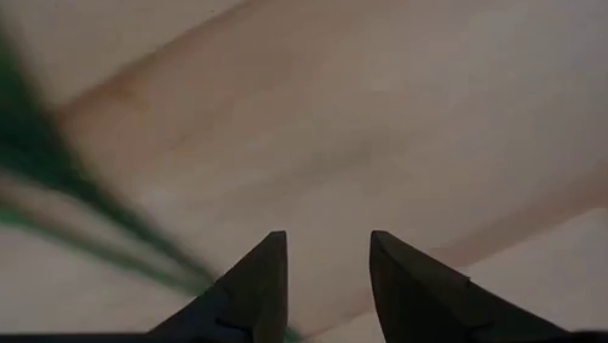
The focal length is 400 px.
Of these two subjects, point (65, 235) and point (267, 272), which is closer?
point (267, 272)

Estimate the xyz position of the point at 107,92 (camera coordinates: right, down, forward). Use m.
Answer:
(-0.078, -0.031, 0.155)

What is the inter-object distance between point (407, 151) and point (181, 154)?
0.309 ft

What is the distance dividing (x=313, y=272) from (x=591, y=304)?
136mm

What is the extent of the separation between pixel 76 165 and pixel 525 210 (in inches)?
7.63

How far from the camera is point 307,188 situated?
168 mm

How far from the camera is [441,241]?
17.8 cm

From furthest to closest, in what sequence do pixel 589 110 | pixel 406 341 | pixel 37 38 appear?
pixel 589 110 > pixel 37 38 > pixel 406 341

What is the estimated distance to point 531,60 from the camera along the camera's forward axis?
0.538ft

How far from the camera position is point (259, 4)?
0.152m

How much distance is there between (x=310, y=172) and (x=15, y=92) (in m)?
0.121

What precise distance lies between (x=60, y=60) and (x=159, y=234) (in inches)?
3.11

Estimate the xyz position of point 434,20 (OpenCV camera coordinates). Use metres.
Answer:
(0.052, -0.060, 0.158)

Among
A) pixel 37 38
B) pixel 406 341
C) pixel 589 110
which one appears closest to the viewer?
pixel 406 341

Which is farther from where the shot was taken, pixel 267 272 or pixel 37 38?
pixel 37 38

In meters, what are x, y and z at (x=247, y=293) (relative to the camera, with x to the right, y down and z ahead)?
(-0.010, 0.021, 0.068)

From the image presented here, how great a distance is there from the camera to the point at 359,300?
0.181m

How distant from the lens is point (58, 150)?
15.8cm

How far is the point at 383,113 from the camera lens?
0.539 ft

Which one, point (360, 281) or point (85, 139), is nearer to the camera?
point (85, 139)

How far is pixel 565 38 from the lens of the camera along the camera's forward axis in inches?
6.42

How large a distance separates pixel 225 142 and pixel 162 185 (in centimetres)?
3.2

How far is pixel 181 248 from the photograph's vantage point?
6.70 inches
